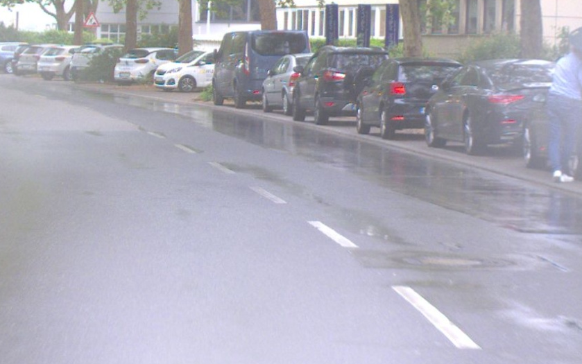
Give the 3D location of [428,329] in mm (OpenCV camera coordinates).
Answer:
(754, 806, 13118)

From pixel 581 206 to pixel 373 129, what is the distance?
16116mm

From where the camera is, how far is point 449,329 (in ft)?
42.9

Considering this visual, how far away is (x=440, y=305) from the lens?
14.3 m

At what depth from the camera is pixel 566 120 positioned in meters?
28.6

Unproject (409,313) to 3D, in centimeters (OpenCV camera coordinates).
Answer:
(69, 76, 1380)

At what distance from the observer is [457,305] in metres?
14.0

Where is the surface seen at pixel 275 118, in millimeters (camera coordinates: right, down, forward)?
(-391, -1609, 60034)

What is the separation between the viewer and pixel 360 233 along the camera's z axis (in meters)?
19.6

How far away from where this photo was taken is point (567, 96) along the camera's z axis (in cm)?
2835

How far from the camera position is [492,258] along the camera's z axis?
17.6m

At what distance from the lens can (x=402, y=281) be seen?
619 inches

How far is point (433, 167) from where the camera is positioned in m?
41.5

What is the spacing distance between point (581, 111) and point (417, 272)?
12.7 metres
